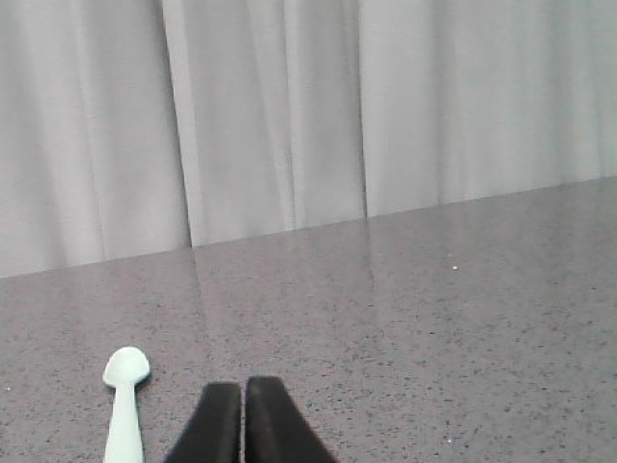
Test item: indicate whether the spoon near (128, 368) is located left or right of the gripper.
Left
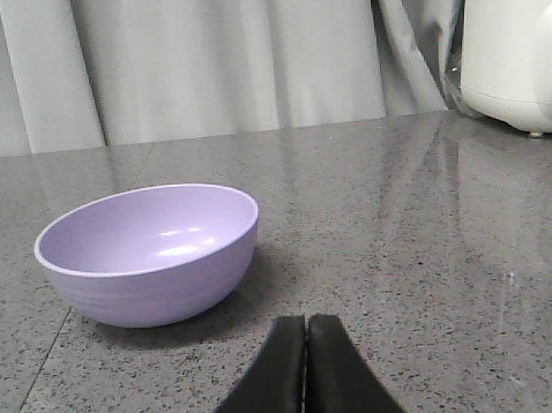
Test item: indicate whether the lavender bowl near (142, 256) is located left or right of the gripper.
Left
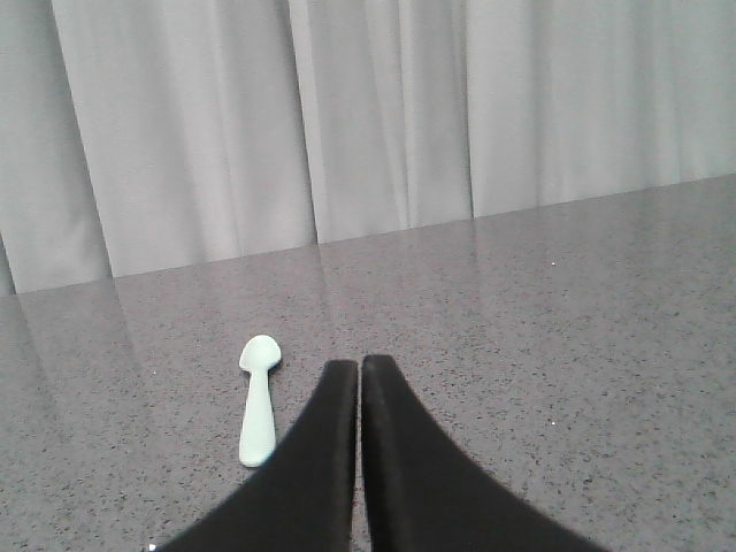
Test item: indicate whether the spoon near (261, 353) is located left or right of the gripper.
Left
